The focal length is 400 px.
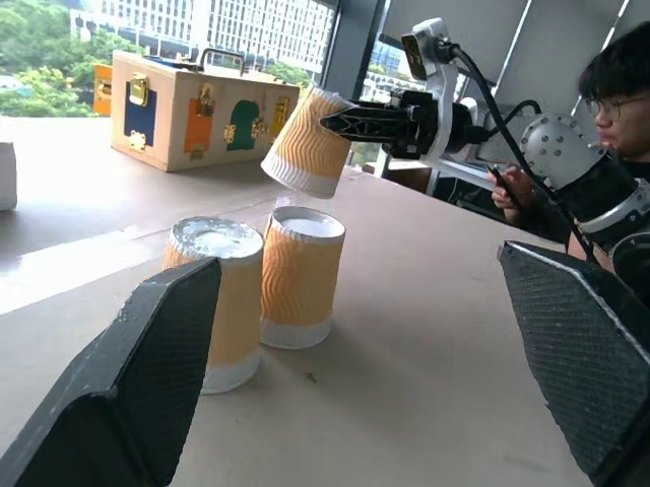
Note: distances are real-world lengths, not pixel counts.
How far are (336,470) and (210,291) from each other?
0.157m

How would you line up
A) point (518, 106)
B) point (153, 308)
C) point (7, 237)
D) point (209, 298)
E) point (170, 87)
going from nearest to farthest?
point (153, 308), point (209, 298), point (7, 237), point (518, 106), point (170, 87)

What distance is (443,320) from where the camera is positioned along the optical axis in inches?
14.50

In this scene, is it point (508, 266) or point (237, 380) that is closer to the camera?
point (508, 266)

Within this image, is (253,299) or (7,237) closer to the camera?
(253,299)

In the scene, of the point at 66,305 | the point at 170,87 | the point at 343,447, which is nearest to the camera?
the point at 343,447

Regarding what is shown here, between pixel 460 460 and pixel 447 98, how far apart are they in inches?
10.78

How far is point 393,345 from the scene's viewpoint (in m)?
0.317

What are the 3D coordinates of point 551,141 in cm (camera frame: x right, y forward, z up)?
(19.7, 34.9, 9.0)

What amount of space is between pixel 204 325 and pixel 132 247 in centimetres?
29.7

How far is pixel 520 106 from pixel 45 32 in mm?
1104

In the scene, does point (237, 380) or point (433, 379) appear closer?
point (237, 380)

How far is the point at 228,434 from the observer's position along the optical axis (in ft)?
0.677

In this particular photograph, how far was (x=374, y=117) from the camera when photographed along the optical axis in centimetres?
33.3

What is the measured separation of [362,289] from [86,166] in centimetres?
36.6

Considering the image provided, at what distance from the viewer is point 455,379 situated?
29.5 centimetres

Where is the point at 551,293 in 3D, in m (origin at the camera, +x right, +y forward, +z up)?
(0.044, 0.079, -0.010)

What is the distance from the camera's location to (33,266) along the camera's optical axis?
0.289 m

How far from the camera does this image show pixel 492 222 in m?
0.745

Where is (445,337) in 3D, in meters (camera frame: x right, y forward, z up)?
(0.102, 0.343, -0.080)

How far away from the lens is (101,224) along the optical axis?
0.370m

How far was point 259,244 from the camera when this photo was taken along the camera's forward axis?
231 mm

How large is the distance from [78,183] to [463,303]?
43.1cm
